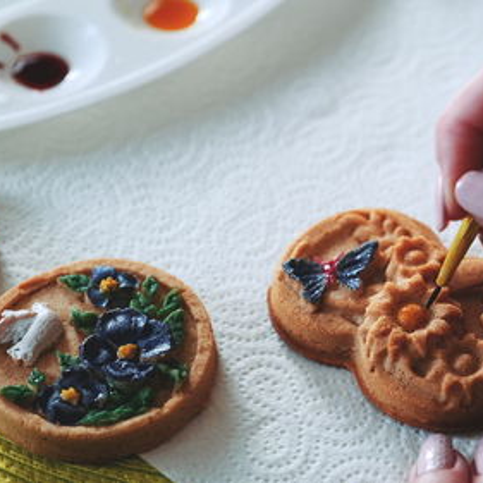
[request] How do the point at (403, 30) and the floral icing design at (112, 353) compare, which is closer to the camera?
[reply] The floral icing design at (112, 353)
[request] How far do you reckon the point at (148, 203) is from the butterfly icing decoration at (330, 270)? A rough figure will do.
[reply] About 7 centimeters
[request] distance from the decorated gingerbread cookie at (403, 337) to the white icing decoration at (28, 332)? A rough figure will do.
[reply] About 10 centimeters
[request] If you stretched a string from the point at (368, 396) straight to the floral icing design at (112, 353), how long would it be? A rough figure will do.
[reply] About 7 centimeters
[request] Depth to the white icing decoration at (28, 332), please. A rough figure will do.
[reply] About 44 centimeters
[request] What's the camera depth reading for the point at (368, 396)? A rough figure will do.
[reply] About 44 centimeters
